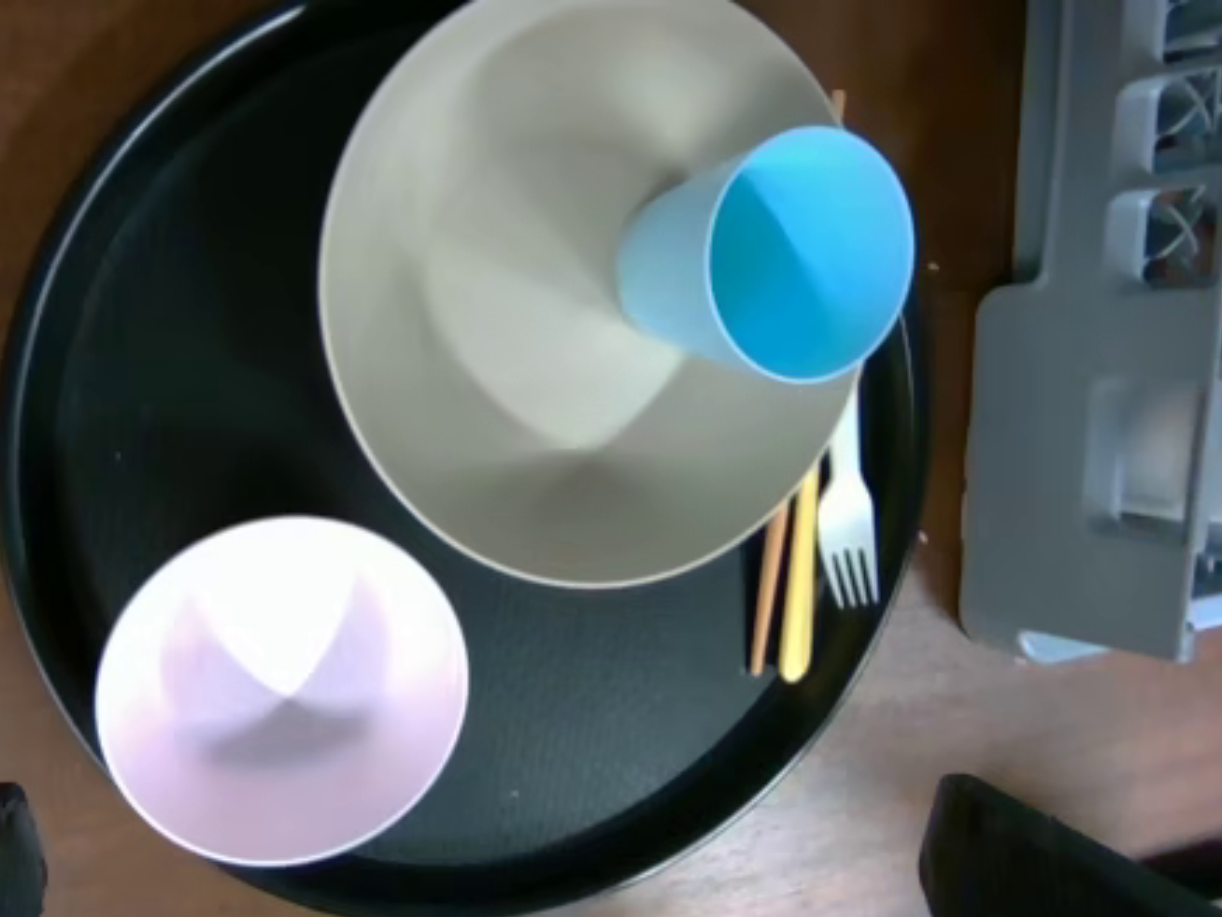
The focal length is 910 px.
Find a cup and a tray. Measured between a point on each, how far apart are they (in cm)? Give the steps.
Cup: at (763, 253), depth ≈ 33.4 cm
Tray: at (172, 436), depth ≈ 32.0 cm
Offset across the image ≈ 22.3 cm
Depth offset = 33.4 − 32.0 = 1.4 cm
Straight-line distance = √(offset across the image² + depth offset²) = √(22.3² + 1.4²) = 22.3 cm
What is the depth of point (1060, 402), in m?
0.378
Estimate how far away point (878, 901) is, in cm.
46.5
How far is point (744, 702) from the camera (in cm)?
41.0
